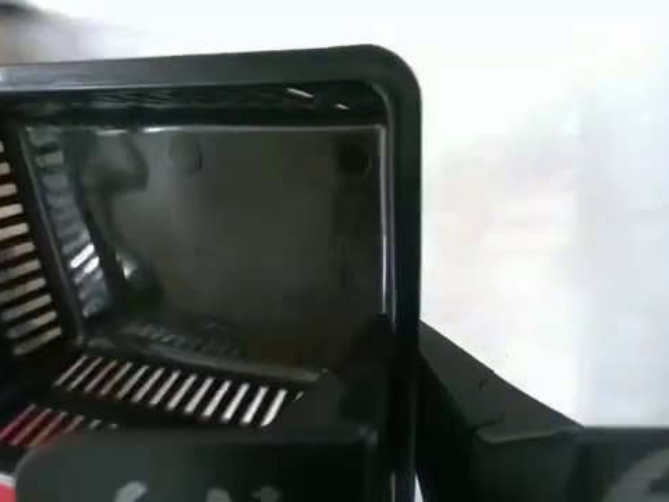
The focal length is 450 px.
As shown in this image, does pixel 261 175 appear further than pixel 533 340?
No

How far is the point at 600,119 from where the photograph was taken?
0.237 meters

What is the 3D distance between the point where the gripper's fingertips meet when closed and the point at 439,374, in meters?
0.036

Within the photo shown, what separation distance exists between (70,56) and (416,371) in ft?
1.124

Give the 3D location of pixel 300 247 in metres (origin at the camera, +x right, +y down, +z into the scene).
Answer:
(-0.012, -0.001, 0.164)

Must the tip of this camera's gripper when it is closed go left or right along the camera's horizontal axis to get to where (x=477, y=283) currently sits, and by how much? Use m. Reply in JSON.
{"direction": "right", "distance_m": 0.076}

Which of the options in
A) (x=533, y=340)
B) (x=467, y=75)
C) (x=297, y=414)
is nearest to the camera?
(x=297, y=414)

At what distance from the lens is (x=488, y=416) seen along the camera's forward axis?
6.0 centimetres

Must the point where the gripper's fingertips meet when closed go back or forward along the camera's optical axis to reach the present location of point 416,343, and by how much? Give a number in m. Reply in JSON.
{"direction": "back", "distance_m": 0.023}

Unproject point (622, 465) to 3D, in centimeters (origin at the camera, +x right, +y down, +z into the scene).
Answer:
(2.3, 1.7, 3.5)

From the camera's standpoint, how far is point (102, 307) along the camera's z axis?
7.79 inches

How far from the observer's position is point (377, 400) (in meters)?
0.065

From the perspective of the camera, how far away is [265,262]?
0.170 meters

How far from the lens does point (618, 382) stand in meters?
0.275

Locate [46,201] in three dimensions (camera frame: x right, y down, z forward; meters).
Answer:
(-0.115, -0.020, 0.184)

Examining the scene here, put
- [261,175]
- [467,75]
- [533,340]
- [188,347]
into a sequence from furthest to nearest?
1. [533,340]
2. [467,75]
3. [188,347]
4. [261,175]

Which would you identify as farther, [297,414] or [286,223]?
[286,223]

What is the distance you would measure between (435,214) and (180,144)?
0.164 metres

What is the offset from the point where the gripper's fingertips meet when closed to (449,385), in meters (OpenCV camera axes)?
(0.003, 0.001, -0.040)

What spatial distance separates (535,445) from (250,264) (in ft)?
0.460

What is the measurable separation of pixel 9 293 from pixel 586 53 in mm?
288

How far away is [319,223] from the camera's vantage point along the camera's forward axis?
0.159m

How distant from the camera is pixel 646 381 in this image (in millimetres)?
269

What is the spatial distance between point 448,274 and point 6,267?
0.226 metres

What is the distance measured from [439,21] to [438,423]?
236 mm

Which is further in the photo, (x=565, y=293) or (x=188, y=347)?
(x=565, y=293)

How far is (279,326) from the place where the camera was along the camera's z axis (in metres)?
0.176
